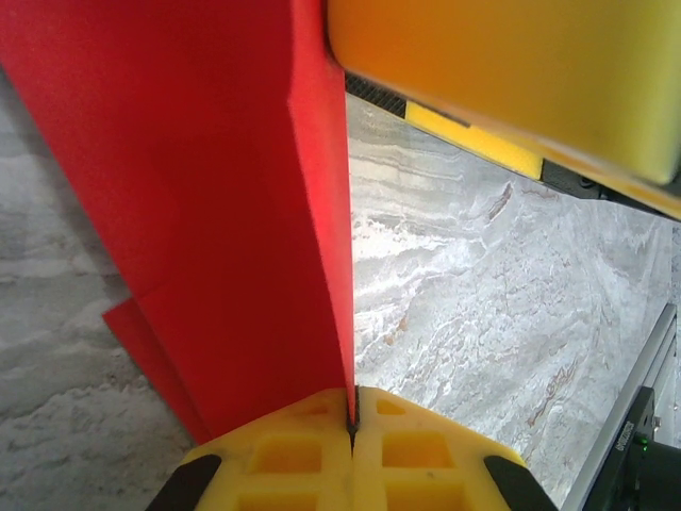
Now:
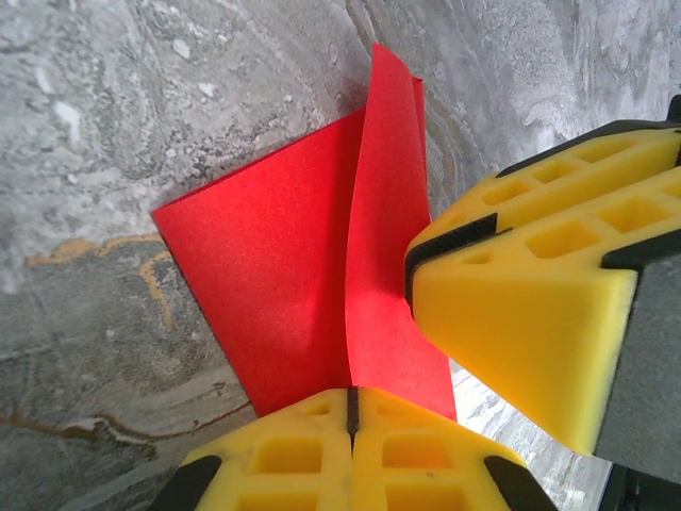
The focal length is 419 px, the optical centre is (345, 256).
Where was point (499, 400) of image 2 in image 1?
[428, 235]
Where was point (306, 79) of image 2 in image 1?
out of view
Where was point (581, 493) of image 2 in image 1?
[561, 457]
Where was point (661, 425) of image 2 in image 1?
out of view
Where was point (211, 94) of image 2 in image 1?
out of view
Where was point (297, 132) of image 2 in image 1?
out of view
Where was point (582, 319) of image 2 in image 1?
out of view
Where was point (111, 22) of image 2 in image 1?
out of view
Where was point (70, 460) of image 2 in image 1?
out of view
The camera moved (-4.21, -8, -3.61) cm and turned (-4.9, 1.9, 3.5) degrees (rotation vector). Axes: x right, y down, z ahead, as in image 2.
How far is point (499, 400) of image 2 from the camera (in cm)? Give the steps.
In image 1: (428, 235)
Lens distortion: small
Corrected for the turn = (428, 235) rotated by (4.9, -1.9, -3.5) degrees = (412, 194)
Shift in y = 194 - 400 = -206 px
Pixels from centre = 194 - 256 = -62 px
Depth = (focal length * move down - pixels from centre * move ahead) / shift = (419 * (-8) - (-62) * (-3.61)) / (-206) = (-3352 - 223.82) / (-206) = -3575.82 / (-206) = 17.4 cm
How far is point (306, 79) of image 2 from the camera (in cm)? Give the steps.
In image 1: out of view, so can't triangulate
Depth ≈ 8.6 cm
